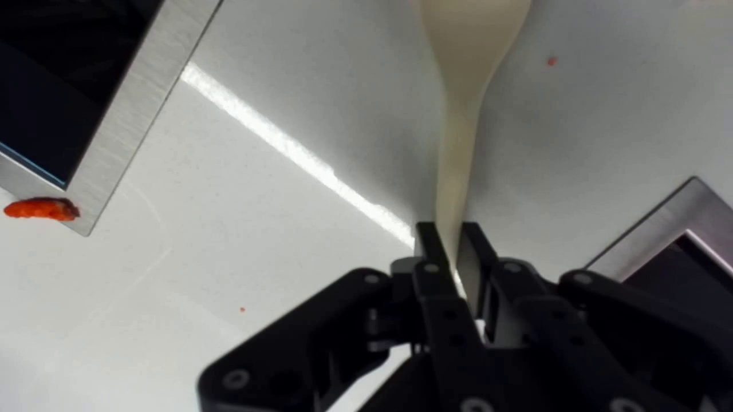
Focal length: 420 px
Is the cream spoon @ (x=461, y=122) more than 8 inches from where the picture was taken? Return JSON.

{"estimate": false}

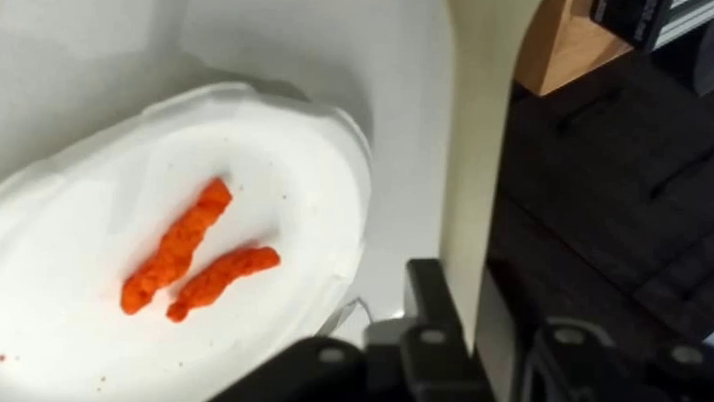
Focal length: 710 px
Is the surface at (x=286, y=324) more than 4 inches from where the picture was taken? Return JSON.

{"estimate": true}

